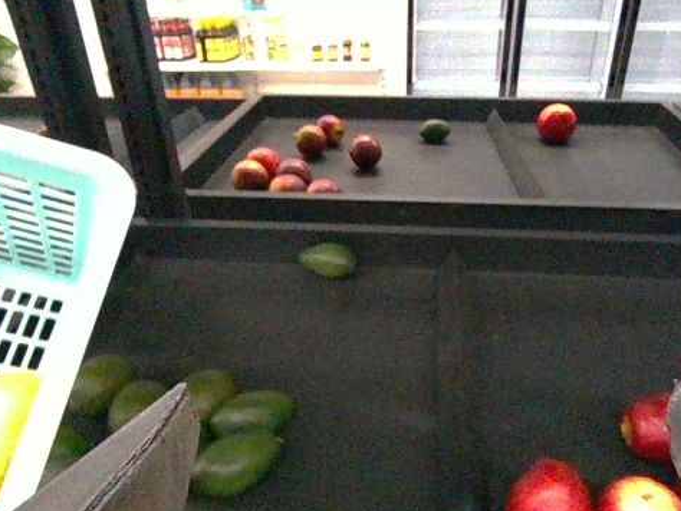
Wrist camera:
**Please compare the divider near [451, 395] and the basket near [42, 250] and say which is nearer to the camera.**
Between the divider near [451, 395] and the basket near [42, 250], the one that comes first in depth is the basket.

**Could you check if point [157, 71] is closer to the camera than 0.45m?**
no

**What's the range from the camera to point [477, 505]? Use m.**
The estimated depth of point [477, 505] from the camera is 0.538m.

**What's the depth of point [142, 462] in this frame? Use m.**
From where the picture was taken, point [142, 462] is about 0.080m away.

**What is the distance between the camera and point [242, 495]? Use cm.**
Point [242, 495] appears at a camera distance of 58.2cm.

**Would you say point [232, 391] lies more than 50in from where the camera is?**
no

